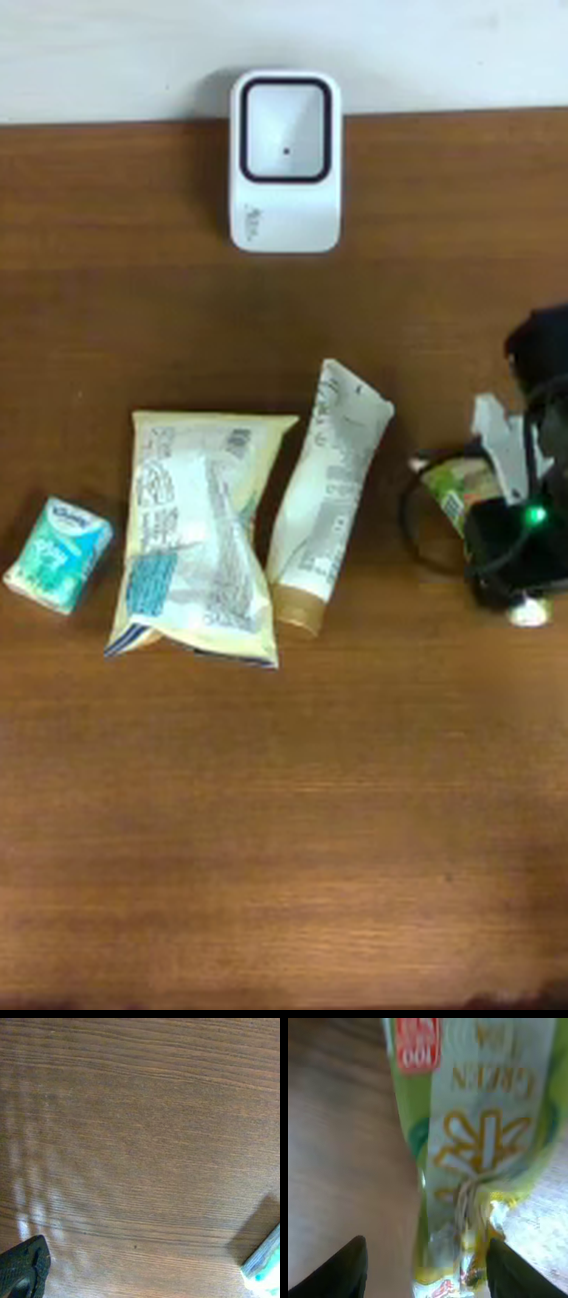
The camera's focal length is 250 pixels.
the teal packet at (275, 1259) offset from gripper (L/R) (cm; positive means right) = +9.6
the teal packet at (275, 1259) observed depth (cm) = 24.0
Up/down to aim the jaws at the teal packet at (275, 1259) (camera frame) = down
